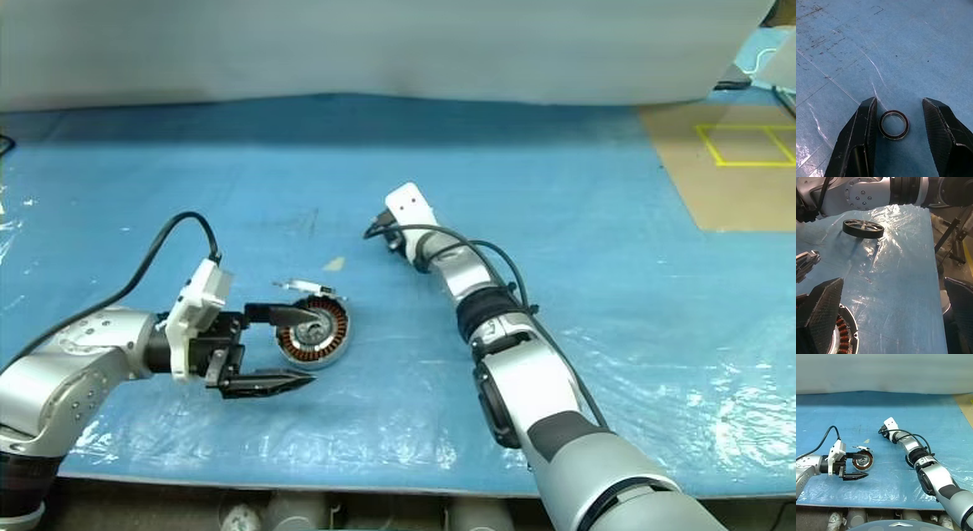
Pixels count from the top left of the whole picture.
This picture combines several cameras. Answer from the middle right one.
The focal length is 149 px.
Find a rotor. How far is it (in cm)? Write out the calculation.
Pixel: (863, 228)
Edge pixels: (842, 226), (883, 231)
Apparent span = √((883 - 842)² + (231 - 226)²) = 41 px
True span ≈ 7.6 cm
Depth = focal length · true span / apparent span = 149 · 7.6 / 41 = 27.6 cm
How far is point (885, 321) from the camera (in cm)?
19.4
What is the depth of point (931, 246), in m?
0.363
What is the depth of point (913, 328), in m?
0.198
